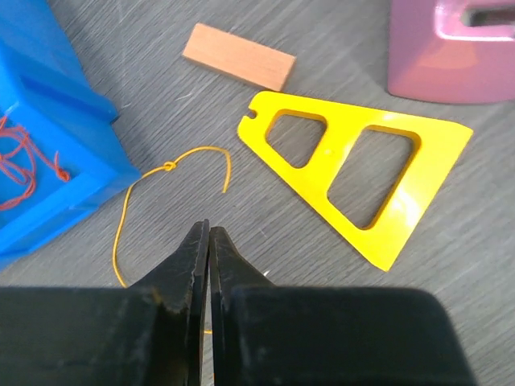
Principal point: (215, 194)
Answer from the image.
1. Report the vector from the camera to the yellow toy as three numbers in mm, with axes x right, y up, z backward.
(130, 33, -199)
